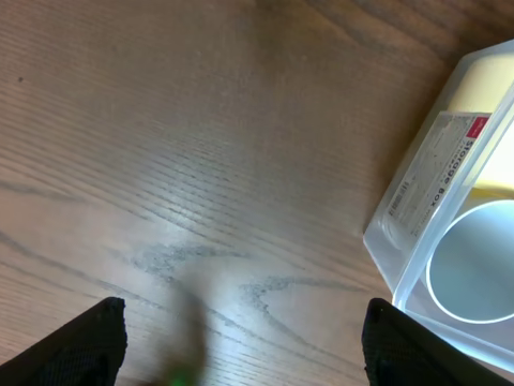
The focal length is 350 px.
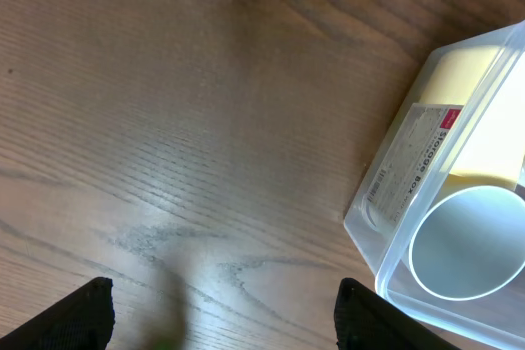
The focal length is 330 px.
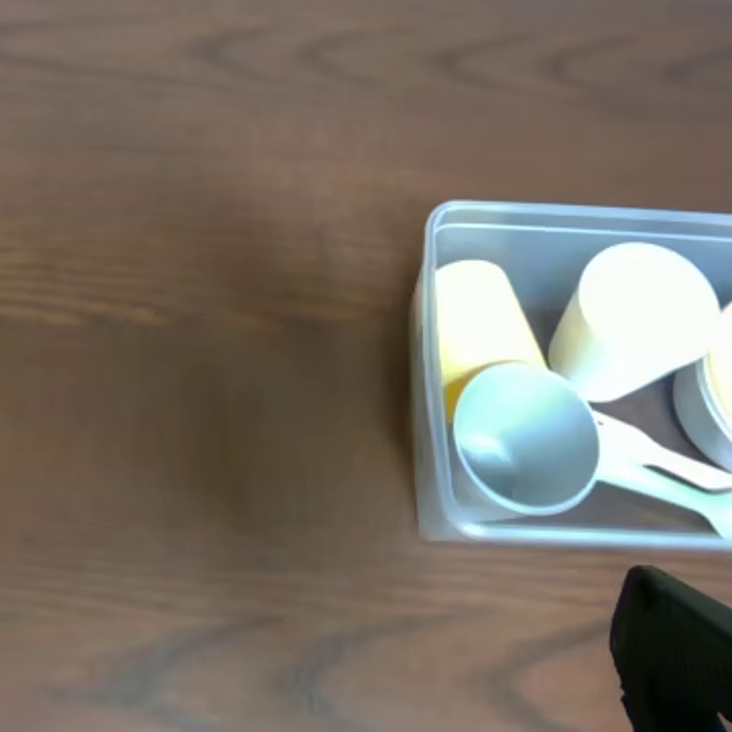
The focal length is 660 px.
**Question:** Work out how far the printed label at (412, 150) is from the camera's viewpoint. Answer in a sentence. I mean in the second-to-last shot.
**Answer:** The z-distance from the camera to the printed label at (412, 150) is 0.215 m.

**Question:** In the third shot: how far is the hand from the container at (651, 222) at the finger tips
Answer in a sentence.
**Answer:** The gap between the jaw tips and the container at (651, 222) is about 0.363 m.

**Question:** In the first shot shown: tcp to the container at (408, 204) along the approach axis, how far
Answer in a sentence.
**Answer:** For the fingertips to be even with the container at (408, 204), the arm must advance 0.140 m.

